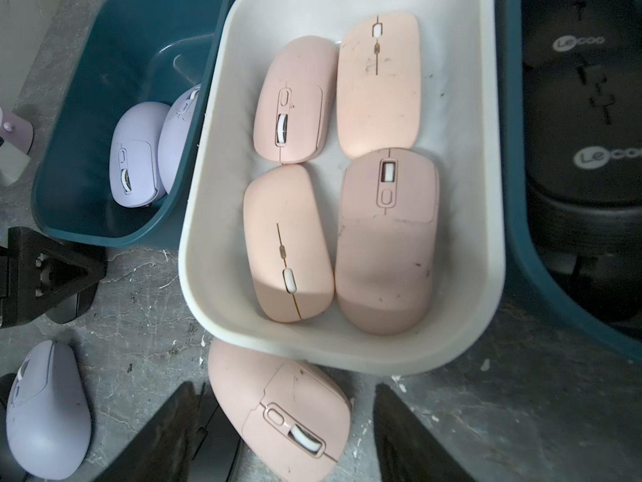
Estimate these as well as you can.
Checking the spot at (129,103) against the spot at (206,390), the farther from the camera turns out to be the spot at (129,103).
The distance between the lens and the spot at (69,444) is 19.4 cm.
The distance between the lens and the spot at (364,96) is 19.1 cm.
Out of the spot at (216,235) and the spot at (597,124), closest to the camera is the spot at (597,124).
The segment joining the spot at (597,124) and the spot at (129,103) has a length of 36.1 cm.
